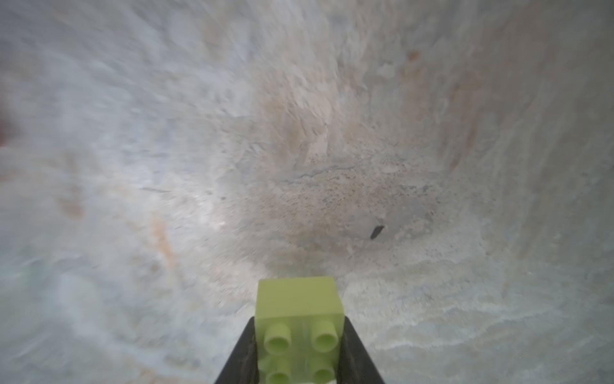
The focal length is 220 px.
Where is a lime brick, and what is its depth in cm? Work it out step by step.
Location: (298, 299)
Opposite edges: (255, 330), (343, 330)
Apparent size = 343 − 255 = 88 px
Physical size ≈ 3.1 cm
Distance = focal length × physical size ÷ apparent size = 220 × 3.1 ÷ 88 = 7.8 cm
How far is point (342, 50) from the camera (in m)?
0.095
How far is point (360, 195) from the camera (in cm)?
11.7
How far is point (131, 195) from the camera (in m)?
0.106
